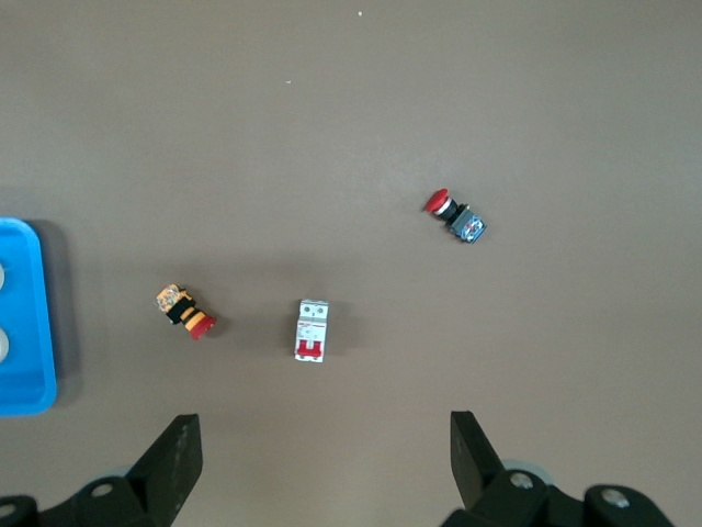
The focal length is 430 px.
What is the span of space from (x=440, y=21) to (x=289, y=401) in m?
0.558

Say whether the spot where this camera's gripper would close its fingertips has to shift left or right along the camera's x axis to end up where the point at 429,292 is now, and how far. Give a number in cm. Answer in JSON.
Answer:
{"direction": "right", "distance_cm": 11.8}

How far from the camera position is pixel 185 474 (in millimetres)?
137

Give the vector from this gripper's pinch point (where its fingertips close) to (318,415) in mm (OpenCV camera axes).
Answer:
(-40, 158, 452)

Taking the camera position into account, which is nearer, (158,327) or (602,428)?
(158,327)

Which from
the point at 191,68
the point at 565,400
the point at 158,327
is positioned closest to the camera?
the point at 191,68

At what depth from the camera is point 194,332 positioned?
1.830 ft

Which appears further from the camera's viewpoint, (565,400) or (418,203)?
(565,400)

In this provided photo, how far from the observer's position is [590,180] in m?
0.586

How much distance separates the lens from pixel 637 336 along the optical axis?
619 mm

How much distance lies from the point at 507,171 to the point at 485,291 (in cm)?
16.8

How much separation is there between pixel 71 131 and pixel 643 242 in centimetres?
79.7

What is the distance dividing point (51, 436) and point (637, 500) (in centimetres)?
73.7

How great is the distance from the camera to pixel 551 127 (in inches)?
22.64

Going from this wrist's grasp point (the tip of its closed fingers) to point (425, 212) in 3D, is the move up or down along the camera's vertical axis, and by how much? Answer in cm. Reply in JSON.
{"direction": "up", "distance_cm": 13.2}

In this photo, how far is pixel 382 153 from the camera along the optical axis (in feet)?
1.874

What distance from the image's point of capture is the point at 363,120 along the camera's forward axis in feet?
1.852

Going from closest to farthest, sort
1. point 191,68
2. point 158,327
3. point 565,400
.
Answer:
point 191,68 < point 158,327 < point 565,400

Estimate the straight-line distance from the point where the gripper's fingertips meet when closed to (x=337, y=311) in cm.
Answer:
43.3

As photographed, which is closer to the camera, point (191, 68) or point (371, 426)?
point (191, 68)

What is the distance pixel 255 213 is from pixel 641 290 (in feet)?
1.841

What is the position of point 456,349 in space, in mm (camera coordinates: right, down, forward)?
(149, 121, 611)

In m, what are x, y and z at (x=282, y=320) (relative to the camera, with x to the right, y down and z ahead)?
(-0.099, 0.077, 0.595)

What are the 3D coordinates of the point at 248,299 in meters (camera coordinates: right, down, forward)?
(-0.146, 0.047, 0.589)

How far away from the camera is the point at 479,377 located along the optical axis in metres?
0.618

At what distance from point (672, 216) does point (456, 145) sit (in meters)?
0.329

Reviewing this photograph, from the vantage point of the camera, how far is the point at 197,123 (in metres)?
0.556
